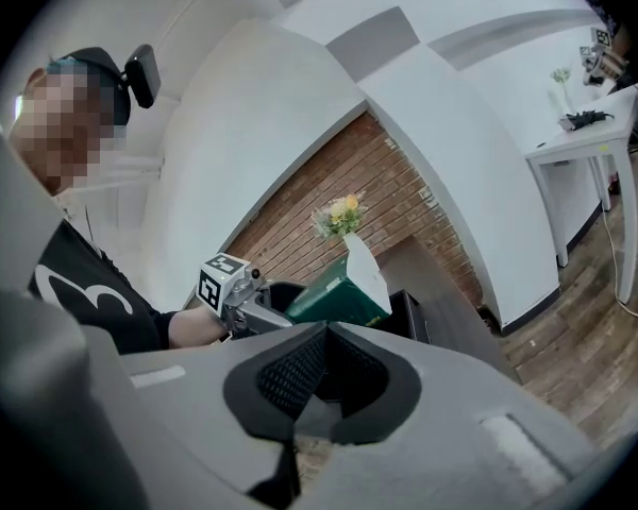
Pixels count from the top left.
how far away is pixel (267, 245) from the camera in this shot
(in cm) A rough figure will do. 112 cm
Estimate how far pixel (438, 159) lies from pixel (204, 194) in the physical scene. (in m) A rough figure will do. 1.45 m
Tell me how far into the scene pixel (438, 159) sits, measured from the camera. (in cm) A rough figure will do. 45 cm
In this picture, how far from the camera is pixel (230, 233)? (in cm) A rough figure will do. 104 cm
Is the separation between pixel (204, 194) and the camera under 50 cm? no
